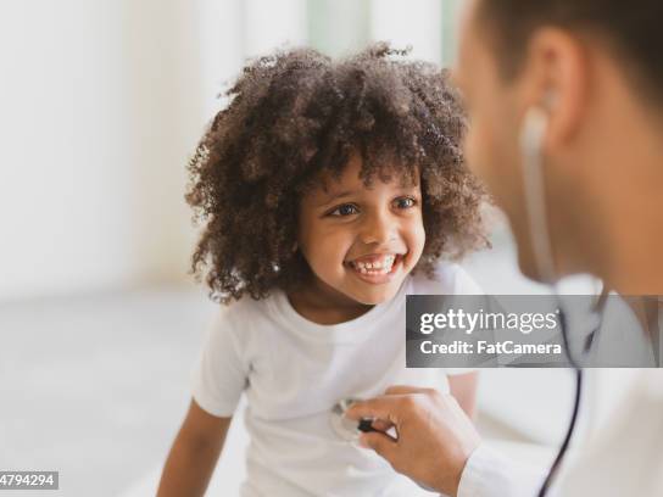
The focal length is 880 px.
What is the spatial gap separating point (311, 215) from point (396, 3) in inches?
47.6

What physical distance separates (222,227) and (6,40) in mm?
2288

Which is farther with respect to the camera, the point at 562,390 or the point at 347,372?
the point at 562,390

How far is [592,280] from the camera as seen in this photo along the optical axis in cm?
83

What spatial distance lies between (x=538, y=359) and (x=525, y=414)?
2.92 ft

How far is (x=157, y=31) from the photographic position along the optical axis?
3.19 m

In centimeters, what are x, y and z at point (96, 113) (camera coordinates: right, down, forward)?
(-85, -49, 319)

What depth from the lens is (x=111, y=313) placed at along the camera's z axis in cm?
305

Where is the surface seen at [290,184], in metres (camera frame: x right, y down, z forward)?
(-0.05, -0.07, 1.02)

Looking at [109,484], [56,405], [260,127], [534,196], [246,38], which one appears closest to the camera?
[534,196]

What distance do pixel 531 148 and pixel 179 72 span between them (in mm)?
2763

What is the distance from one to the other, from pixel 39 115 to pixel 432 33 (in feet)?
5.49

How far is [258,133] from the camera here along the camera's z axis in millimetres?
1005

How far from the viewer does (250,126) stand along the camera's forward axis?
3.33 feet

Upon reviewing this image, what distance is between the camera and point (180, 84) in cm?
322

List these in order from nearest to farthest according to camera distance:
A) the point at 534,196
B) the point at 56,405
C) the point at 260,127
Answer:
the point at 534,196
the point at 260,127
the point at 56,405

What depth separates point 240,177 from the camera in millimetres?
1057

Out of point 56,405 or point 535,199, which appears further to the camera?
point 56,405

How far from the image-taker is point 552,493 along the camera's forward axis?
826 mm

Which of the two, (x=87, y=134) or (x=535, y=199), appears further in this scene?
(x=87, y=134)

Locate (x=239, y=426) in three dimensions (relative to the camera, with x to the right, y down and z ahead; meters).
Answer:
(-0.17, 0.33, 1.61)

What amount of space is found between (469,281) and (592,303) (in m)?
0.22

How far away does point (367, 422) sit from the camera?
979mm
